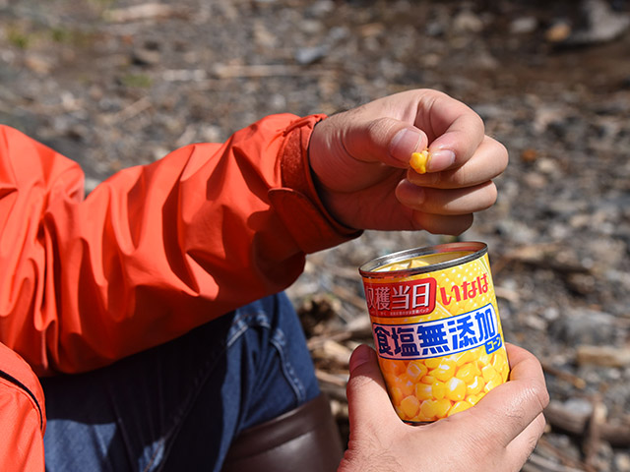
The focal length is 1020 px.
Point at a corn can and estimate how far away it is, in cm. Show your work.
Location: (436, 328)
Endpoints: (426, 248), (446, 415)
Apparent span = √((446 − 426)² + (415 − 248)²) = 168 px
True span ≈ 8.1 cm
Depth = focal length × true span / apparent span = 1020 × 8.1 / 168 = 49.2 cm
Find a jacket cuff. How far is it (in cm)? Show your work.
Location: (304, 194)
Endpoints: (288, 126), (318, 250)
Apparent span = √((318 − 288)² + (250 − 126)²) = 128 px
True span ≈ 7.3 cm
Depth = focal length × true span / apparent span = 1020 × 7.3 / 128 = 58.2 cm
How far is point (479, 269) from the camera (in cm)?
49.4
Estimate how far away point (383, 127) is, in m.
0.53
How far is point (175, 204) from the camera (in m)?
0.59
